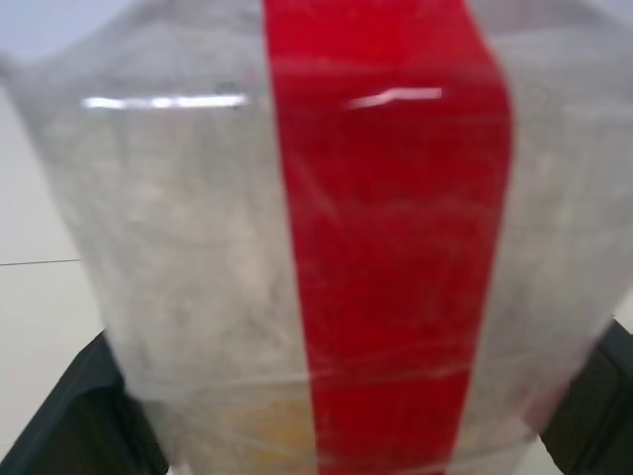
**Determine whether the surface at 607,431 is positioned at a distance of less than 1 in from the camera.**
No.

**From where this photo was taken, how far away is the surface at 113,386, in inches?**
2.6 in.

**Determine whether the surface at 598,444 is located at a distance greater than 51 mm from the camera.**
Yes.

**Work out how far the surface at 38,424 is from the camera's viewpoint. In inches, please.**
2.4 in.

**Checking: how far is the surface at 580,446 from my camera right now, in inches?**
2.7 in.

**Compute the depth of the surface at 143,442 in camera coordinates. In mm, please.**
71 mm.

